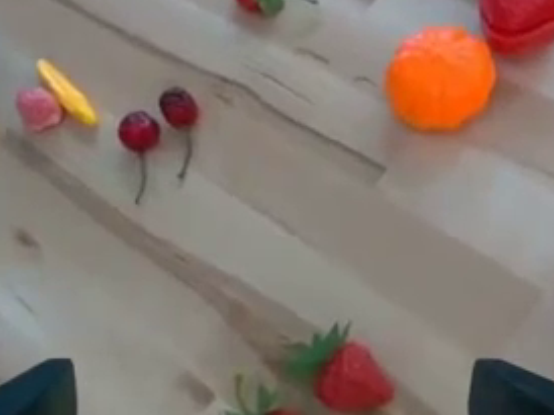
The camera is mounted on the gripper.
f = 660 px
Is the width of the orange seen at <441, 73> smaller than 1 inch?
No.
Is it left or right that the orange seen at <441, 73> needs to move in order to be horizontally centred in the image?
Left.
